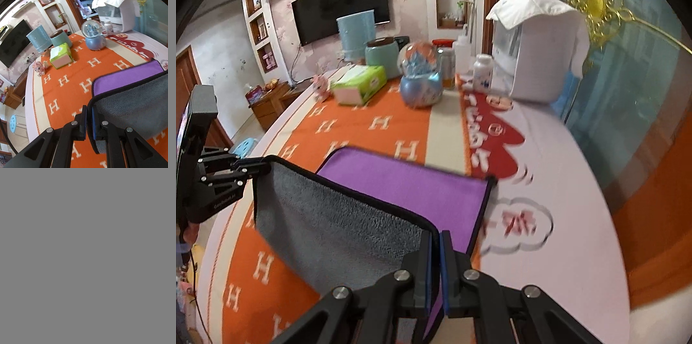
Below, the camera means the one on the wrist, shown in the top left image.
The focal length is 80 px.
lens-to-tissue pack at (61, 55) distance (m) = 0.34
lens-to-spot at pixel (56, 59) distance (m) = 0.35
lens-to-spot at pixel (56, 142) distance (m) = 0.06
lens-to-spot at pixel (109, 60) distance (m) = 0.31
